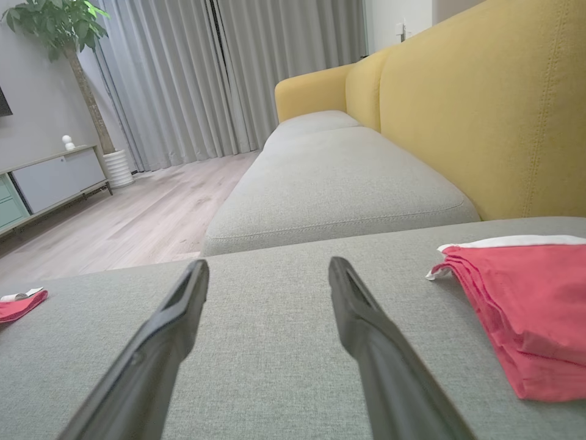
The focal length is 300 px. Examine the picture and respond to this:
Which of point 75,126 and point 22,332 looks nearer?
point 22,332

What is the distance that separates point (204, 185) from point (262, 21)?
1.945m

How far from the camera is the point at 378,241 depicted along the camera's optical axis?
41.4cm

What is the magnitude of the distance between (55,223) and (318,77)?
2.471 meters

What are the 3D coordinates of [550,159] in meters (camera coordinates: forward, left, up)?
(0.494, -0.393, 0.091)

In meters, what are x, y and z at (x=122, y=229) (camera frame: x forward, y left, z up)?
(1.821, 1.078, -0.057)

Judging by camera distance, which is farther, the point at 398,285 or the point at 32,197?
the point at 32,197

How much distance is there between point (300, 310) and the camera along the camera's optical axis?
0.932 feet

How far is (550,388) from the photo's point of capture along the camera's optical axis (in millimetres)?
176

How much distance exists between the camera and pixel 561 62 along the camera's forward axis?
17.64 inches

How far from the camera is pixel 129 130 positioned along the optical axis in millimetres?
3654

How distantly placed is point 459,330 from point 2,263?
7.807 ft

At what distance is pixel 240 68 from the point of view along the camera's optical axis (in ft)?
11.187

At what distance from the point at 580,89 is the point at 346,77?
228.4 cm

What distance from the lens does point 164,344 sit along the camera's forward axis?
2.76 inches

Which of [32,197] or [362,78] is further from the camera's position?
[32,197]

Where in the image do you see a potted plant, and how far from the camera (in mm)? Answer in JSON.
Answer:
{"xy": [57, 24], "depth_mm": 2619}

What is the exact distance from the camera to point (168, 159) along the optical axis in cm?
378.7
